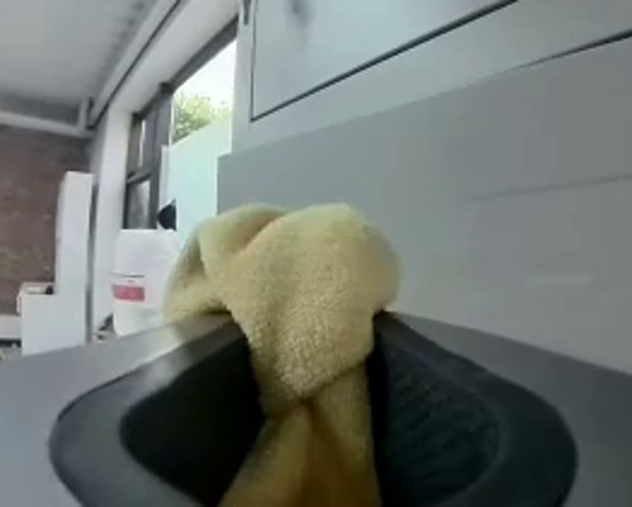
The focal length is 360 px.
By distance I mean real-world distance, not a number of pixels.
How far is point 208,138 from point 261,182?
2143 mm

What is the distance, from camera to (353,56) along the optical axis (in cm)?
18.4

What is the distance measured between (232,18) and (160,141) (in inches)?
52.37

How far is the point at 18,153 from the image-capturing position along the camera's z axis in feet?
11.565

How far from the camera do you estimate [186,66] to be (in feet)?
7.893

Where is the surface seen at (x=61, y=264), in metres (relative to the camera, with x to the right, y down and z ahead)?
(-2.374, 0.234, 3.136)

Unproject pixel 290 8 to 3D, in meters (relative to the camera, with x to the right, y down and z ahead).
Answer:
(-0.020, -0.181, 0.229)

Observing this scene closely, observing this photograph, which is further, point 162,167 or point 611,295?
point 162,167

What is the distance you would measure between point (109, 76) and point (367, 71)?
369.6 centimetres

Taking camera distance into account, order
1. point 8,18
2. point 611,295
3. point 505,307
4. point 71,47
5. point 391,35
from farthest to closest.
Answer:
1. point 71,47
2. point 8,18
3. point 391,35
4. point 505,307
5. point 611,295

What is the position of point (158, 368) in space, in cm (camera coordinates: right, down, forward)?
(-3.3, 2.5, 7.7)

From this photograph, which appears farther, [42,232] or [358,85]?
[42,232]

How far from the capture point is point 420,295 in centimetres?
15.8

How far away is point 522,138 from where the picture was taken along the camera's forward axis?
4.73 inches

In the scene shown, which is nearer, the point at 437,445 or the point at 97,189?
the point at 437,445

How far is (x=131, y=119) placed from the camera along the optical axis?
343.9 cm

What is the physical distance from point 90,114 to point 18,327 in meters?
2.663

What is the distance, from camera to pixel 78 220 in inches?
126.47

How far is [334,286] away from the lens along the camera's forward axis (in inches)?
4.01

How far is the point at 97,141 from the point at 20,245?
156.7cm

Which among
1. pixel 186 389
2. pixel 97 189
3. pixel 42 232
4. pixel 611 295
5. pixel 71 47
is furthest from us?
pixel 42 232

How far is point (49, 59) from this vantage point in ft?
8.628

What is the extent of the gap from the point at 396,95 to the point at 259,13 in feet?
0.601
